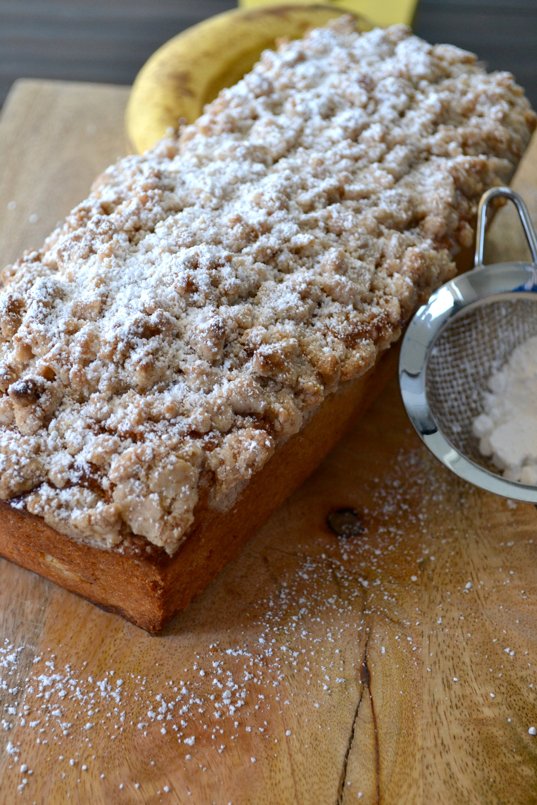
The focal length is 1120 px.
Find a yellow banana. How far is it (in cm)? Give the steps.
Location: (210, 64)
Endpoints: (125, 119), (338, 8)
Apparent size = √((338 - 125)² + (119 - 8)²) = 240 px
Real size ≈ 13.5 cm
Distance = focal length · real size / apparent size = 1120 · 13.5 / 240 = 63.0 cm
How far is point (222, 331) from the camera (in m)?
0.45
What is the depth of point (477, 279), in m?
0.50
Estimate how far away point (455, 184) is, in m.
0.51
